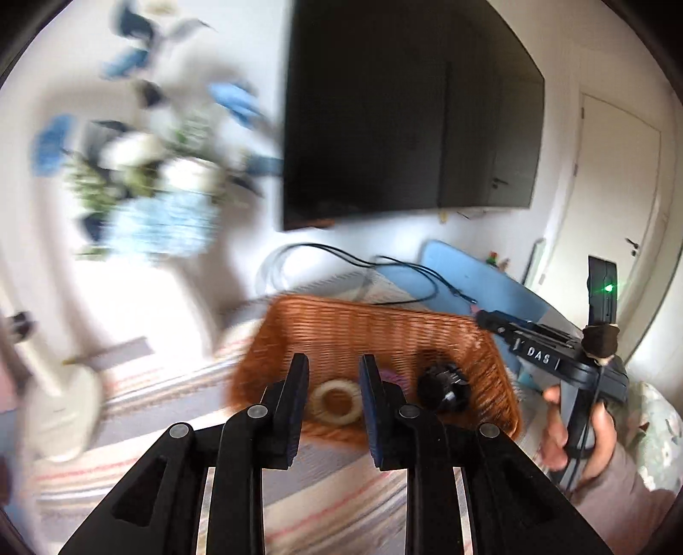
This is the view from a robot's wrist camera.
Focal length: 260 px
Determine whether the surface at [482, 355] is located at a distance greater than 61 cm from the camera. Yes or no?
no
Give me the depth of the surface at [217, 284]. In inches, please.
14.9 in
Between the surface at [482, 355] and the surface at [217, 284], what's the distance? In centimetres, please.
39.0 cm
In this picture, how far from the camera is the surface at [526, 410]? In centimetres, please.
26.5 cm
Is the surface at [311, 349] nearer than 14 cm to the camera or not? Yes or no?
no
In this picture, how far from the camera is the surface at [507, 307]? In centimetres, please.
42.5 cm
